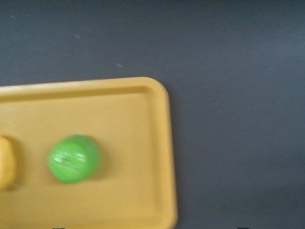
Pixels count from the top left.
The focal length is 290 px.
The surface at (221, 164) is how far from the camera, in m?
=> 0.492 m
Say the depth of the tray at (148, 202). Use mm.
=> 494 mm
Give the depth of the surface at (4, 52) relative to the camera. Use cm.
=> 48.3 cm
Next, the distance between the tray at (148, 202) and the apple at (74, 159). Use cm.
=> 15.2 cm
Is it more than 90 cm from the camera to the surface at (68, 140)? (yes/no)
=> No
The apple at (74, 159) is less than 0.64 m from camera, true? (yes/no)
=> Yes
